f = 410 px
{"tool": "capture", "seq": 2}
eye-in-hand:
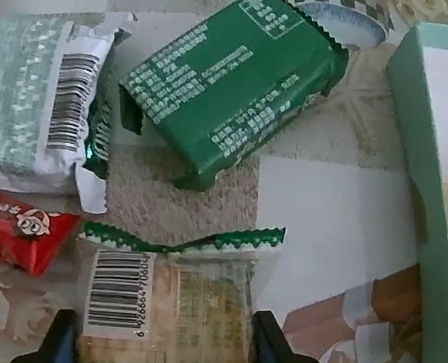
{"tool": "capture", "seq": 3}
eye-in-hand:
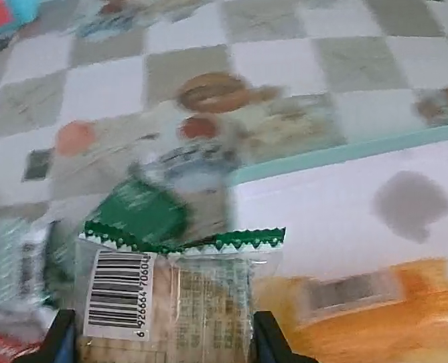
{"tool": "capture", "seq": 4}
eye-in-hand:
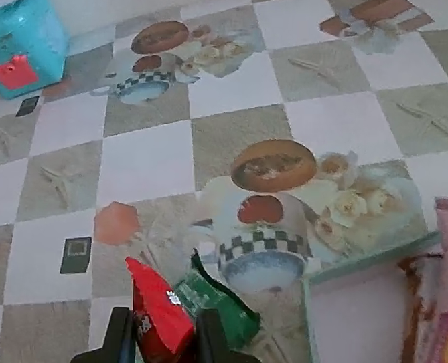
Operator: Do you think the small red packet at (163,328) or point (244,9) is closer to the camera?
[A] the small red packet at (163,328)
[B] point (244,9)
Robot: [A] the small red packet at (163,328)
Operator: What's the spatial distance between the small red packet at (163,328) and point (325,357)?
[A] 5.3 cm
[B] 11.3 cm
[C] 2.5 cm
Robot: [B] 11.3 cm
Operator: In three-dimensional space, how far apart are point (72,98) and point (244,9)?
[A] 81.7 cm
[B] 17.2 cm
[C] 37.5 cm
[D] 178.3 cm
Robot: [B] 17.2 cm
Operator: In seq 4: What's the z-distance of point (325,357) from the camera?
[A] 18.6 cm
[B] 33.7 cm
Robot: [A] 18.6 cm
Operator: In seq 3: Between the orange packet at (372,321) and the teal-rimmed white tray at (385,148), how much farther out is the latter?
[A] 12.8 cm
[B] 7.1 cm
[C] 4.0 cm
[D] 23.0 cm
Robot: [B] 7.1 cm
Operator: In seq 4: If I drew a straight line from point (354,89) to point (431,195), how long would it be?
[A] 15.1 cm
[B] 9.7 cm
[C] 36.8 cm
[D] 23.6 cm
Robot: [B] 9.7 cm
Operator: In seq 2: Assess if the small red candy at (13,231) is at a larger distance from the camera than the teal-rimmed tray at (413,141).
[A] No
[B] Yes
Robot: [A] No
